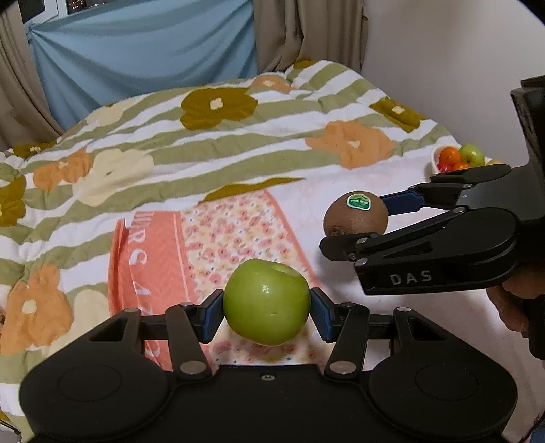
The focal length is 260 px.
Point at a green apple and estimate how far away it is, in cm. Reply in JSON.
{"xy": [265, 295], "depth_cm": 12.4}
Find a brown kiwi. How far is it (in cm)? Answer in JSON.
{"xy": [341, 219], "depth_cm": 17.9}
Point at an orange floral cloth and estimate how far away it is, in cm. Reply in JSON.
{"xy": [358, 145], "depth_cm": 67.0}
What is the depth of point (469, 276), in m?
0.08
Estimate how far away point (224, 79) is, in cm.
119.3
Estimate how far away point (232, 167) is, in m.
0.61
